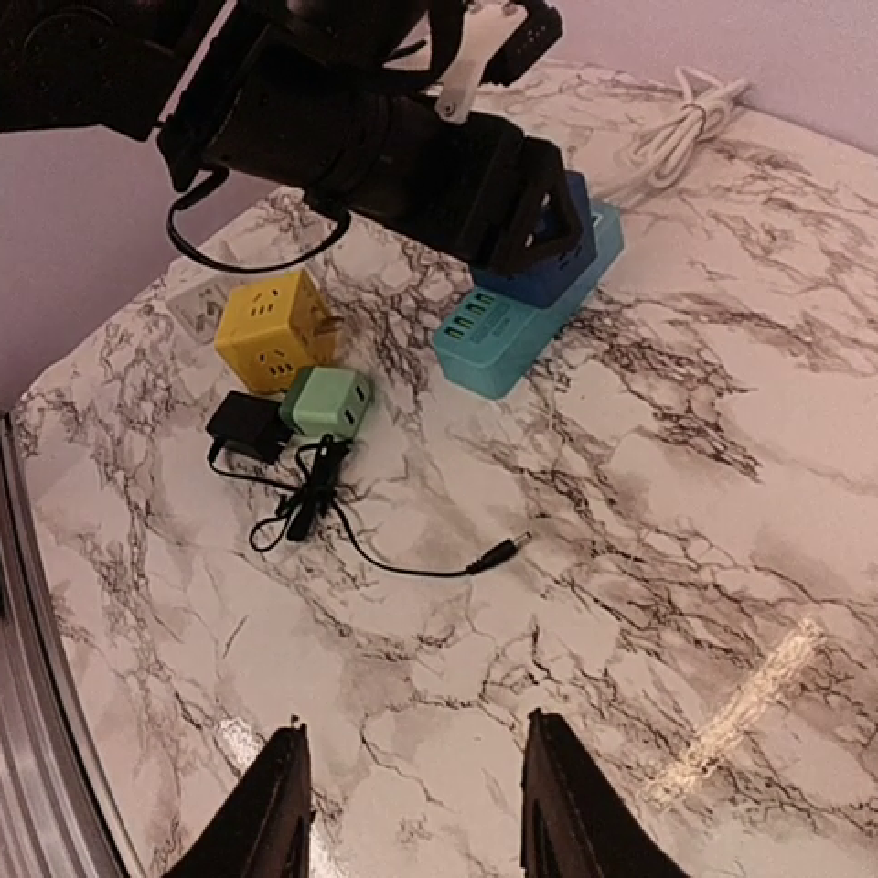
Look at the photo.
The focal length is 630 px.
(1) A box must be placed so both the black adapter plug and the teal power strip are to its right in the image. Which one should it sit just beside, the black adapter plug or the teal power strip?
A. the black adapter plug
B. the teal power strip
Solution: A
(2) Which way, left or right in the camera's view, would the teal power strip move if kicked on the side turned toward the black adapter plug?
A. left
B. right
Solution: B
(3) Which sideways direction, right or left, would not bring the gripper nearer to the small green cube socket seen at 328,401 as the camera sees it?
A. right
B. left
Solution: A
